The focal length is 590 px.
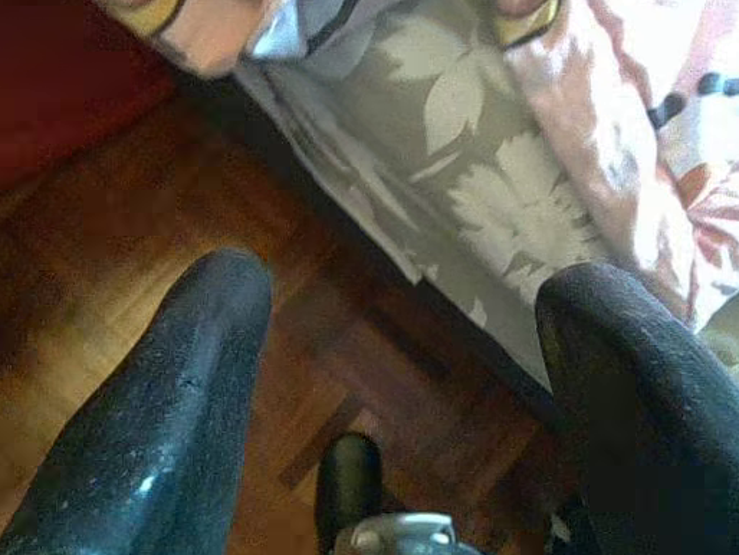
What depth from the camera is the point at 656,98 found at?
27.7 cm

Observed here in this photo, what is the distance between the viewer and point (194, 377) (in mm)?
67

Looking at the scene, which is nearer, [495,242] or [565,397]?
[565,397]

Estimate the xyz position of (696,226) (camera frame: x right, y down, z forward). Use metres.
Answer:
(0.159, -0.025, 0.284)

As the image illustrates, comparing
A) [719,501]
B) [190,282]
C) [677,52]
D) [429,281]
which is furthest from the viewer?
[429,281]

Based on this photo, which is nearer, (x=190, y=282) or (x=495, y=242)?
(x=190, y=282)

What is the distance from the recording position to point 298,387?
67.9cm

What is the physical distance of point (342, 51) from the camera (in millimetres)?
319

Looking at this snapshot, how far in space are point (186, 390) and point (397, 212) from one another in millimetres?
369

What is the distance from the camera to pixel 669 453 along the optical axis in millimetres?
66

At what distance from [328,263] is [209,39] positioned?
0.404 metres

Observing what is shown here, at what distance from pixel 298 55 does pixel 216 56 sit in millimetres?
49

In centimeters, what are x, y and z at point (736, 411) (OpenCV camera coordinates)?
(4.0, 1.5, 6.4)

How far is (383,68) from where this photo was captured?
314mm

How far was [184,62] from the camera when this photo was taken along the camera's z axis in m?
0.327

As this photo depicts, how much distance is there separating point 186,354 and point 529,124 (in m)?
0.267

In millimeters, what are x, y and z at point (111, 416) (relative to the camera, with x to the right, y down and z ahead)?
(-27, 15, 61)

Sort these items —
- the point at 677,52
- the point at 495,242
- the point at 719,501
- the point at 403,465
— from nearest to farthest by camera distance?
the point at 719,501 → the point at 677,52 → the point at 495,242 → the point at 403,465

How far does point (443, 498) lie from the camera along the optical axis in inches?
27.02

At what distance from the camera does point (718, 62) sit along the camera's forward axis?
0.274m

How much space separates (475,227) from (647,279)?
0.349 feet

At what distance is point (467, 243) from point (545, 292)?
284 millimetres

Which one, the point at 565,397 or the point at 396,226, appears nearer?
the point at 565,397
